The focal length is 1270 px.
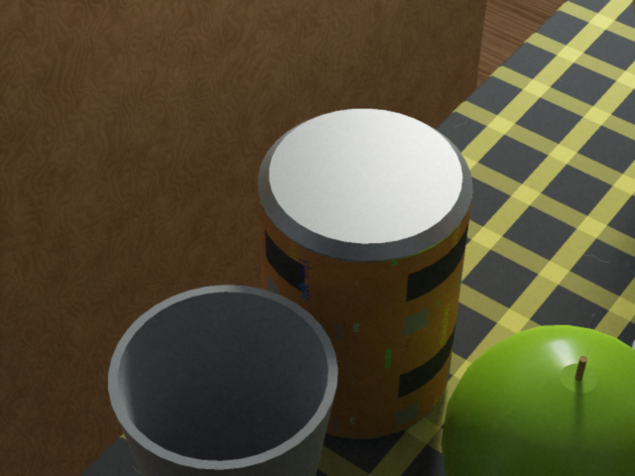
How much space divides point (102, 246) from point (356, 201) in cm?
34.9

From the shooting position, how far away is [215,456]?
18.84 inches

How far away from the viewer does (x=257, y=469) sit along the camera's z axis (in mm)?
385

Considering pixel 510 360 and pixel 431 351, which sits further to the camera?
pixel 431 351

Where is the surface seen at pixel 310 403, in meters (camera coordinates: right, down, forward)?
(-0.003, 0.056, 0.435)

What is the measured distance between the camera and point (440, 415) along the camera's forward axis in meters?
0.500

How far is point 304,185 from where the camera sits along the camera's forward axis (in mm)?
431

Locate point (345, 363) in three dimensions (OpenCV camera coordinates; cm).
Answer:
(1.0, 4.5, 45.4)

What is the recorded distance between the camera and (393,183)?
432 millimetres

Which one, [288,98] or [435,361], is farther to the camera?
[288,98]

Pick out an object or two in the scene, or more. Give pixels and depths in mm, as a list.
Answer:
- can (370,256): 413 mm

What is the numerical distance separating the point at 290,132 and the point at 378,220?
53 millimetres

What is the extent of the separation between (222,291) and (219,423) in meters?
0.065

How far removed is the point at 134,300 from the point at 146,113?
0.139m

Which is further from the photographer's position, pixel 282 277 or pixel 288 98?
pixel 288 98

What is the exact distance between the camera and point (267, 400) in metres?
0.457

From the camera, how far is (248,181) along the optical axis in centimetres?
85.5

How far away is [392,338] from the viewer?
44.5cm
